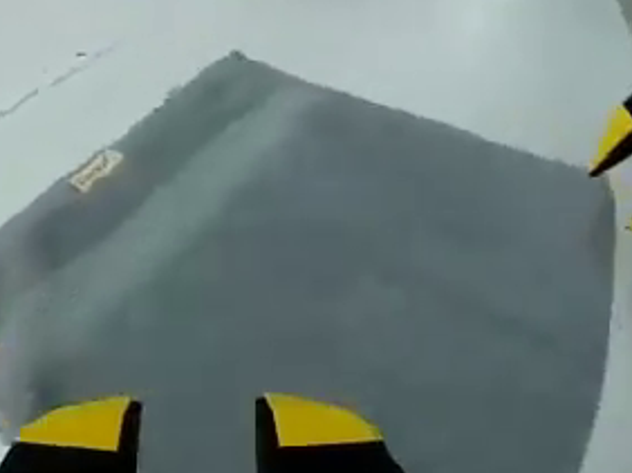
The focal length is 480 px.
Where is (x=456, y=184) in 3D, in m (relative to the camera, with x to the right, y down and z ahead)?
(0.098, -0.033, 0.319)

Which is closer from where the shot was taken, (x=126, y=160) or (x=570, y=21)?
(x=126, y=160)

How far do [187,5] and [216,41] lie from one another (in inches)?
4.94

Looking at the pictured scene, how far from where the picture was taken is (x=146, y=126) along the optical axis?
1.130 feet

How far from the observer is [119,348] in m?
0.22

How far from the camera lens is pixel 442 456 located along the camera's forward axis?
19.7 centimetres

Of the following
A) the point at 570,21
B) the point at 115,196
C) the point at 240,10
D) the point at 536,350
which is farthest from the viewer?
the point at 570,21

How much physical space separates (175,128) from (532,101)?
0.33 m

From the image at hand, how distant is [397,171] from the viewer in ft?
1.06

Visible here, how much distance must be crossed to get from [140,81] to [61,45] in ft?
0.52

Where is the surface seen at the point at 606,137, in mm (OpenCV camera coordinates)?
(192, -55, 263)

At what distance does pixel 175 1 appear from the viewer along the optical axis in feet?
1.78

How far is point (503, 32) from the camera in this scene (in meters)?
0.52

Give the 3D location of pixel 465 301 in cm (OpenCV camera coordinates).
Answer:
(8.4, 3.7, 25.5)

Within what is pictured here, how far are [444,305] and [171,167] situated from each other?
0.654ft

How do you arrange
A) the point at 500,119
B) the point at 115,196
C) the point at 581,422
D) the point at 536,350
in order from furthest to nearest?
1. the point at 500,119
2. the point at 115,196
3. the point at 536,350
4. the point at 581,422

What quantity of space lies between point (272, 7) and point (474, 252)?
0.40m

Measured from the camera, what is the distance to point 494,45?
490mm

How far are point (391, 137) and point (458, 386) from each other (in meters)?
0.20

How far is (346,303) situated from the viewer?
25.0cm

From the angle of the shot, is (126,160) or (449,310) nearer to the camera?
(449,310)

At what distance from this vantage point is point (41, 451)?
0.07m

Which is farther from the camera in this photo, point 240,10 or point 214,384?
point 240,10
